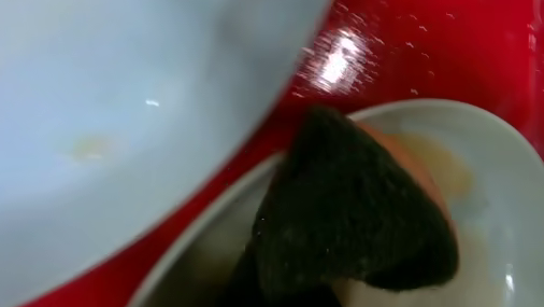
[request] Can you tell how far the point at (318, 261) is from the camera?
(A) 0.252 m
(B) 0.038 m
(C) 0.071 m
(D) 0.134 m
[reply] (C) 0.071 m
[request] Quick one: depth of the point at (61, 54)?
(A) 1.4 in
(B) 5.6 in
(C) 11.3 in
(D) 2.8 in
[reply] (D) 2.8 in
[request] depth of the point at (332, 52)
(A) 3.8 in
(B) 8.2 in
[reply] (A) 3.8 in
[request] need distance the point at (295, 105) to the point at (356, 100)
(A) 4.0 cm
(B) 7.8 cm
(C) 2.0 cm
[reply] (C) 2.0 cm
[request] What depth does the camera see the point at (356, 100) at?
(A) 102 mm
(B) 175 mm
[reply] (A) 102 mm
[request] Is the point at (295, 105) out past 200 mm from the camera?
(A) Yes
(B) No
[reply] (B) No
